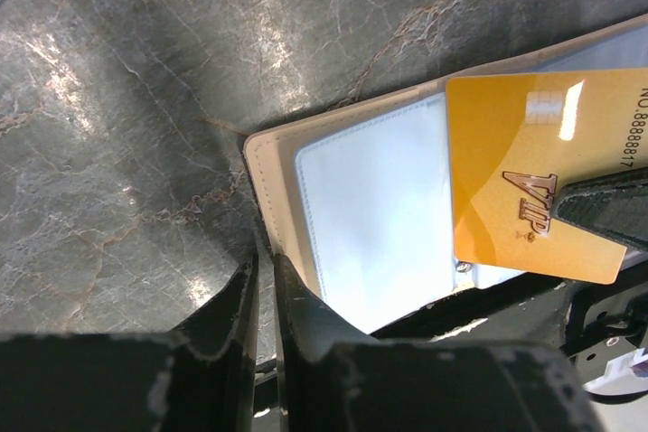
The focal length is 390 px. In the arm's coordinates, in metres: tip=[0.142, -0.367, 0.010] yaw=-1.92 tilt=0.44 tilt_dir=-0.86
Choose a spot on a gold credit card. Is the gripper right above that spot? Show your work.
Gold credit card: pixel (548, 129)
Spot straight below the gripper: (265, 264)
Gap right in the image ~ 0.081 m
Gap up in the image ~ 0.055 m
Image right, in the arm's axes = (cos(yaw), sin(yaw)) = (cos(-1.92), sin(-1.92)) = (-0.342, -0.940)
Image up, in the arm's axes = (-sin(yaw), cos(yaw)) = (0.940, -0.342)
Move = gap right * image right + gap up * image up = 0.081 * (-0.342, -0.940) + 0.055 * (0.940, -0.342) = (0.024, -0.095) m
New position = tip + move = (0.142, -0.367) + (0.024, -0.095) = (0.166, -0.462) m
Length of the move = sqrt(0.024**2 + (-0.095)**2) = 0.098 m
Lined up (within 0.02 m)? 0.098 >= 0.02, so no
